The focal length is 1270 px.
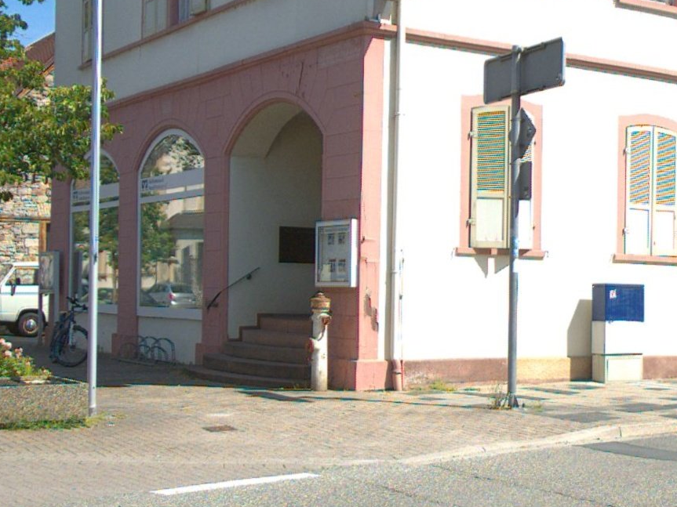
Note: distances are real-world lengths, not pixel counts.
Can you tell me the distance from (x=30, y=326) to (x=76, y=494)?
1020 inches

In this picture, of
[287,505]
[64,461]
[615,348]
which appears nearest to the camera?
[287,505]

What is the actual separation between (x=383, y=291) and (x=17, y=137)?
4.89 metres

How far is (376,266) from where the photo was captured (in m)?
16.6

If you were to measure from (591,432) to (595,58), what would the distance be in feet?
24.6

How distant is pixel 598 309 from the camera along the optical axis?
1811 cm

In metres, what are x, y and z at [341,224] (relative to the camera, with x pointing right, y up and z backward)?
(0.04, 0.36, -16.85)

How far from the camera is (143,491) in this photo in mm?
9659

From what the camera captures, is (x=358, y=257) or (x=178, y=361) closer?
(x=358, y=257)

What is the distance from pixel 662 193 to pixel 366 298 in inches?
214

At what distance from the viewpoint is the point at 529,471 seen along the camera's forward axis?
10678 millimetres

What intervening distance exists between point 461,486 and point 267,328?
400 inches

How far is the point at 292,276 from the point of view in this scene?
68.5 ft

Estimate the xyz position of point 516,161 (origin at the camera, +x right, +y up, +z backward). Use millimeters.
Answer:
(2033, 1014, -14377)

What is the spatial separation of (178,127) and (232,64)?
7.27ft

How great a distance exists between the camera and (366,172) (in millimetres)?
16628

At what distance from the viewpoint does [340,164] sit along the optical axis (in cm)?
1716

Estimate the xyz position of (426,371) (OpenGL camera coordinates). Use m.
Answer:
(1.17, -1.51, -16.94)

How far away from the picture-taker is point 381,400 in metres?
15.5

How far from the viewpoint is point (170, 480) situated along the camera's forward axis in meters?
10.1

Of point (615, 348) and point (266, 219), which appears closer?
point (615, 348)

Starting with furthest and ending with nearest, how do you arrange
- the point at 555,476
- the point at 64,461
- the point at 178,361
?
the point at 178,361
the point at 64,461
the point at 555,476
